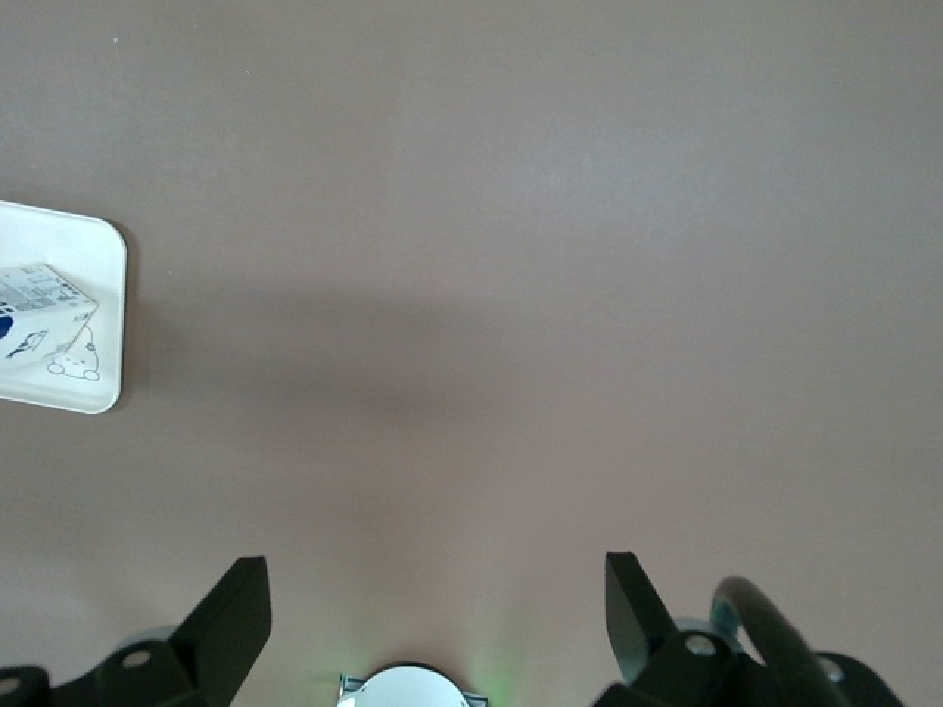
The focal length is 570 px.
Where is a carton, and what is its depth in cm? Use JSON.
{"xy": [44, 310], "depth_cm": 55.0}
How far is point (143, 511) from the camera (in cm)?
67.0
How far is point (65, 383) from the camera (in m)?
0.637
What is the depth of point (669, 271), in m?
0.586
